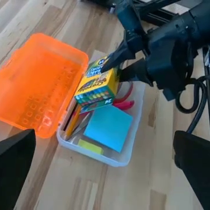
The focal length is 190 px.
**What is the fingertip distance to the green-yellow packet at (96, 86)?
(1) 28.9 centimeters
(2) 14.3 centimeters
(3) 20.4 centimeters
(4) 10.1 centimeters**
(3)

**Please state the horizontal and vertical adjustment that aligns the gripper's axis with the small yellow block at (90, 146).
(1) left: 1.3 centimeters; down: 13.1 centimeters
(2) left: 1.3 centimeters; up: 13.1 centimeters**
(1)

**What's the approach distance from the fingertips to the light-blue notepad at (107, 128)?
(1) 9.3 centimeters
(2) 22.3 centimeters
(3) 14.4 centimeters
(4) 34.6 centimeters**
(2)

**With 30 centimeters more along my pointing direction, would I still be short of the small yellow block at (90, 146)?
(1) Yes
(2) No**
(2)

